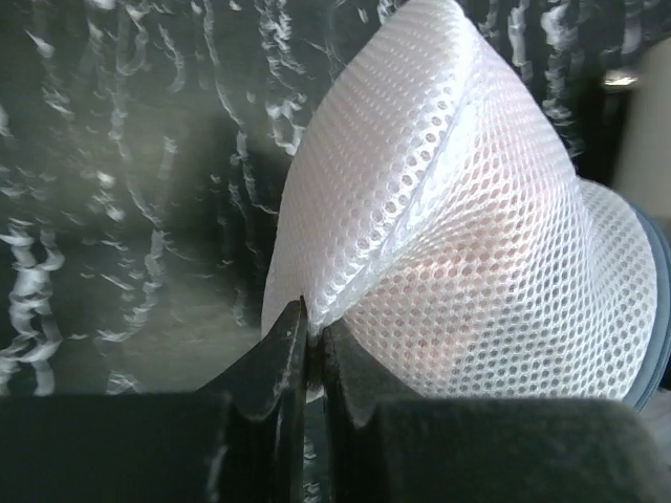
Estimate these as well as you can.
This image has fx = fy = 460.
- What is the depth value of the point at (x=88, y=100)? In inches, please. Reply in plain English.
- The point at (x=88, y=100) sits 10.8 in from the camera.
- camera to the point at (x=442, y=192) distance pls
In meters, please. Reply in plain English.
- The distance between the lens and the point at (x=442, y=192) is 0.125 m.
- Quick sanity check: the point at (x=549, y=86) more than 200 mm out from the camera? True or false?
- true
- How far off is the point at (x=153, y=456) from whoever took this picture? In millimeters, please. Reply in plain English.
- The distance between the lens and the point at (x=153, y=456) is 30 mm.
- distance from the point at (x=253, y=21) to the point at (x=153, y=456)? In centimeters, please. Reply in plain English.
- A straight line from the point at (x=253, y=21) to the point at (x=153, y=456) would be 33.7 cm long.
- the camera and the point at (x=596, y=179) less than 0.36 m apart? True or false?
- false
